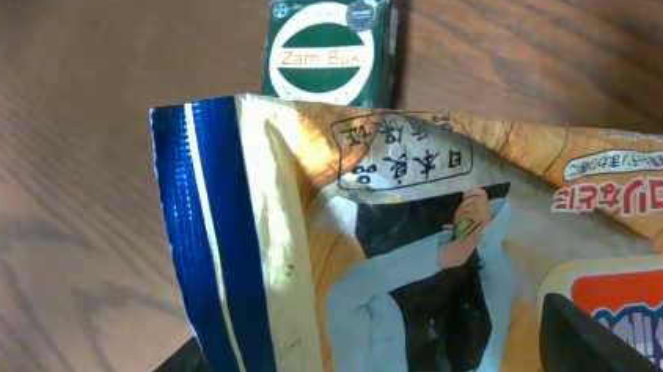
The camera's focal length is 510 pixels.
The real-world distance between the point at (x=121, y=14) and the point at (x=236, y=193) is approximately 12.2 inches.
From the point at (x=8, y=229) to the point at (x=233, y=206) it is 14.0 inches.
Seen from the camera, of the point at (x=233, y=206) and the point at (x=8, y=229) the further one is the point at (x=8, y=229).
The point at (x=236, y=193) is at a depth of 2.7 inches.
Of the point at (x=651, y=115) and the point at (x=68, y=91), the camera is farther from the point at (x=68, y=91).
Seen from the camera, the point at (x=121, y=14) lies at a depth of 13.1 inches.
The distance between the camera and the point at (x=201, y=142) comes out to 2.6 inches.
distance from the point at (x=651, y=115) to the point at (x=201, y=142) is roughly 8.3 inches
